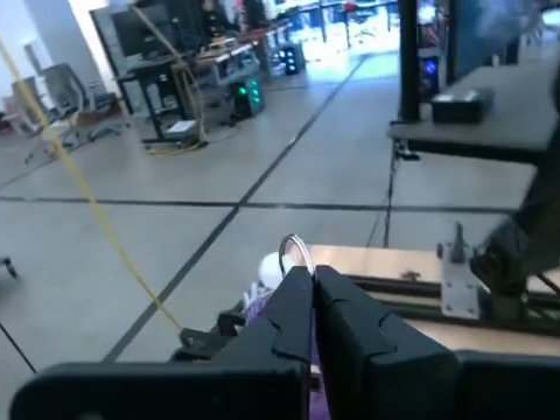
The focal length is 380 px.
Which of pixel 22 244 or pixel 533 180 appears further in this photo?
pixel 22 244

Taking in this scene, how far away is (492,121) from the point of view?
2.817 feet

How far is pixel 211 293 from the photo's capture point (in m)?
2.072

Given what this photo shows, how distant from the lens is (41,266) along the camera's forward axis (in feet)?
8.752

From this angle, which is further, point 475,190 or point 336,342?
point 475,190

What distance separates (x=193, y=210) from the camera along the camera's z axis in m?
2.997

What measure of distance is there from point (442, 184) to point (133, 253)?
7.211 ft

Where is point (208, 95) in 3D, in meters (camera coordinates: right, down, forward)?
(-0.918, -1.462, 4.798)

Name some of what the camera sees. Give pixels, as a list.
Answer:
- purple rubber-band ring [296,245]

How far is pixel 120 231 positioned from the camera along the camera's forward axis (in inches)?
114.73

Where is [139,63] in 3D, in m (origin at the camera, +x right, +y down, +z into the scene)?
(-1.650, -1.715, 4.379)

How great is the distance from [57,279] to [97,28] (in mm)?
3191

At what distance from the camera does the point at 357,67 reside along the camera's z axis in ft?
18.852

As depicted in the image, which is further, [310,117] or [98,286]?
[310,117]

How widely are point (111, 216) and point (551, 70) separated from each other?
3.110m

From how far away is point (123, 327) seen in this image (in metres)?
1.961

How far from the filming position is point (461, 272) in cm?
64.3

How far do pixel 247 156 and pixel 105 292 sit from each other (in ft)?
6.511
